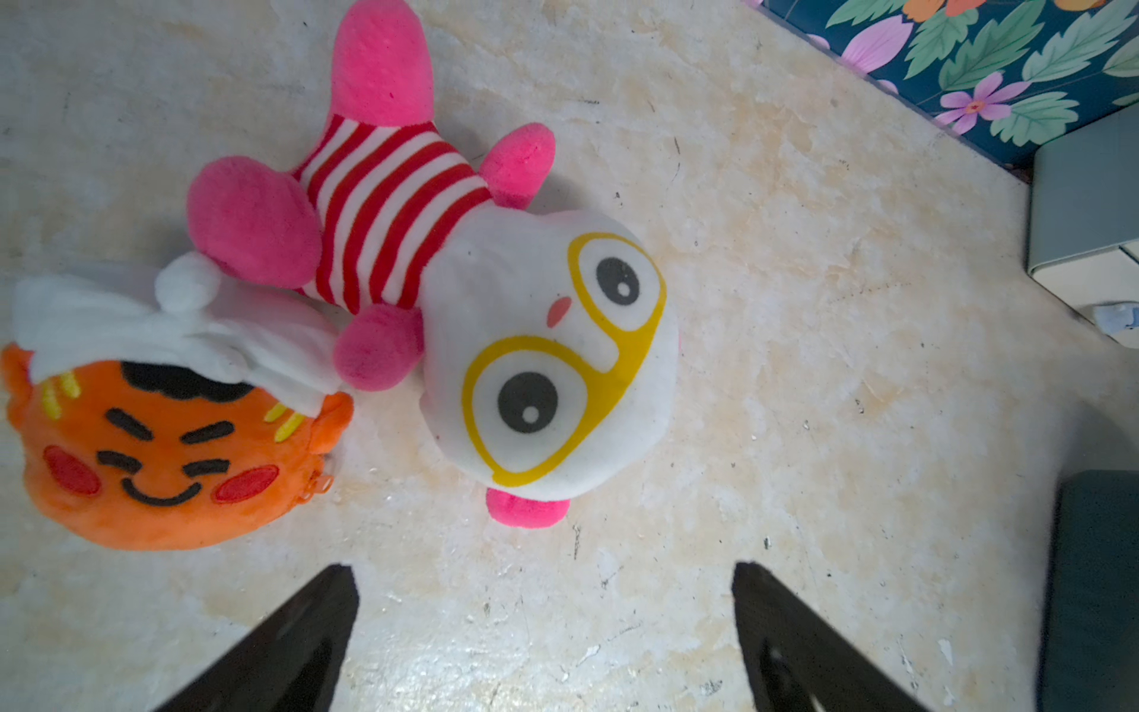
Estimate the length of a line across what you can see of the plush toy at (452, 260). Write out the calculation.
Physical size ≈ 17.4 cm
Edges: (319, 140), (653, 443)
Size in pixels = √((653 - 319)² + (443 - 140)²) = 451 px
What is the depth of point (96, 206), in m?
0.173
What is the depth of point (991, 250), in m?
0.361
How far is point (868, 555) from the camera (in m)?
0.276
